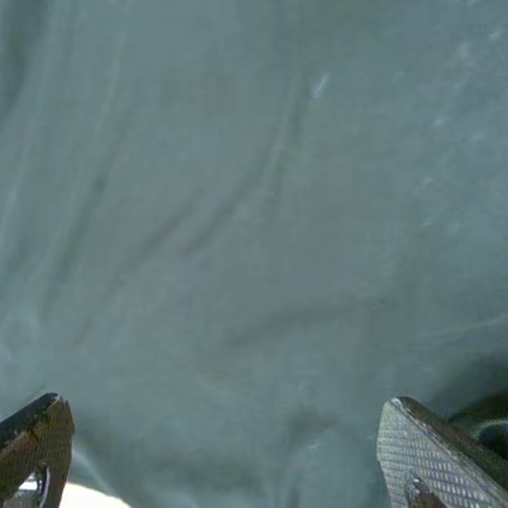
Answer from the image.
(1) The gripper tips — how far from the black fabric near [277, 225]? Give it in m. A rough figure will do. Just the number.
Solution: 0.15
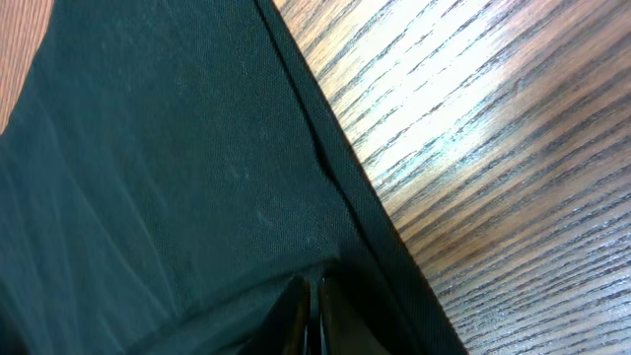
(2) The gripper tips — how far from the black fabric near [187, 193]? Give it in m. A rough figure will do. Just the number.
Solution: 0.09
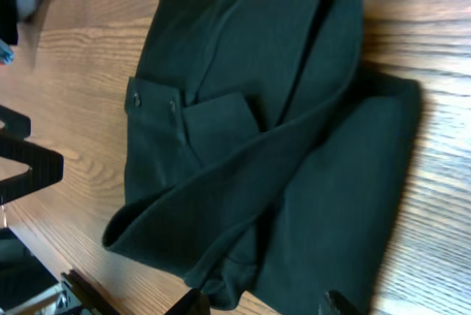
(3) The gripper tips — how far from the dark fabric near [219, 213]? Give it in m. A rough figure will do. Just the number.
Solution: 0.09
